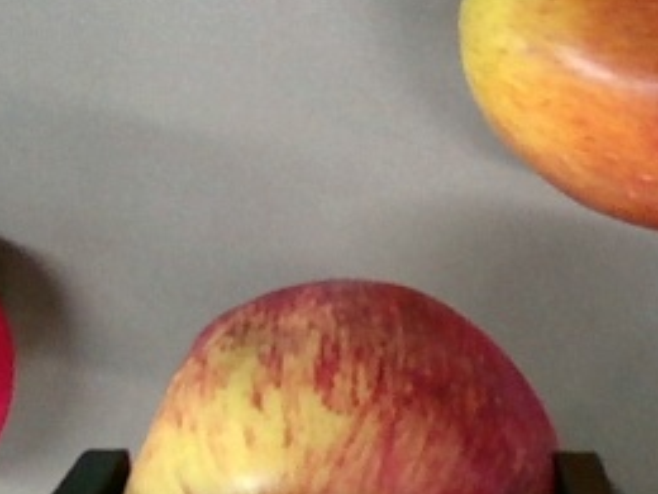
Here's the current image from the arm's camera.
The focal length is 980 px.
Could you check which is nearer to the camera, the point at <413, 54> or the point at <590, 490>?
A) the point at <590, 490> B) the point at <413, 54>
A)
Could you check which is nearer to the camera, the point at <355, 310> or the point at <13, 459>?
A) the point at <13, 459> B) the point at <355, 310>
B)
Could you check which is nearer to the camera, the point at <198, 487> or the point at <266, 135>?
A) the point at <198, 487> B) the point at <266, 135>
A)
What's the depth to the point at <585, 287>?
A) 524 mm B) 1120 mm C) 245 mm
C)
